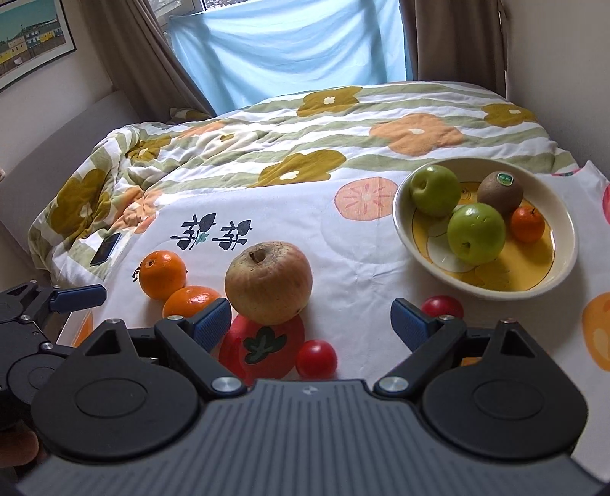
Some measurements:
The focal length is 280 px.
Between pixel (256, 38) and pixel (262, 306), the one more in the foreground is pixel (262, 306).
Comparing pixel (98, 263) with pixel (298, 121), the nearer to the camera is pixel (98, 263).
Pixel (79, 221) lies at a distance from pixel (98, 263) of about 25.3 cm.
The distance from pixel (390, 23) to pixel (213, 144) is 110.5 cm.
